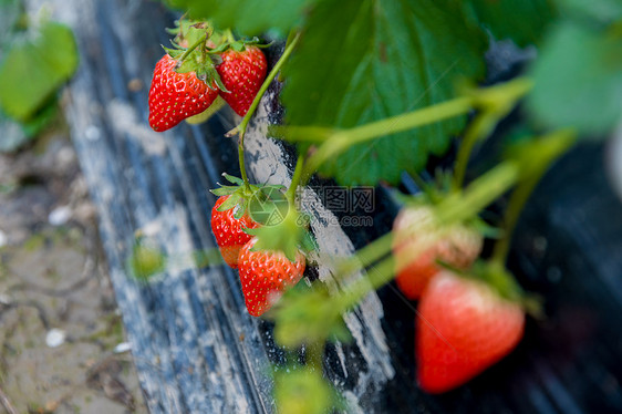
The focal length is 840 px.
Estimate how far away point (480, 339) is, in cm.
27.3
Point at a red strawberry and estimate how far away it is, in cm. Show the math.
Position in the image: (463, 331)
Edge pixels: (422, 387), (491, 288)
Apparent size = √((491 − 422)² + (387 − 288)²) = 121 px
True size ≈ 4.0 cm
Depth = focal length × true size ÷ apparent size = 840 × 4.0 ÷ 121 = 27.8 cm
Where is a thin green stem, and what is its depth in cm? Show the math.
Position in the image: (256, 104)
Edge pixels: (245, 185), (299, 33)
Apparent size = √((299 − 245)² + (185 − 33)²) = 161 px
True size ≈ 6.5 cm
Depth = focal length × true size ÷ apparent size = 840 × 6.5 ÷ 161 = 33.9 cm
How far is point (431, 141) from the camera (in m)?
0.294
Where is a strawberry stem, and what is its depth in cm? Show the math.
Position in the image: (444, 219)
Edge pixels: (338, 299), (517, 166)
Apparent size = √((517 − 338)² + (299 − 166)²) = 223 px
True size ≈ 6.7 cm
Depth = focal length × true size ÷ apparent size = 840 × 6.7 ÷ 223 = 25.2 cm
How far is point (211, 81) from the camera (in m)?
0.362
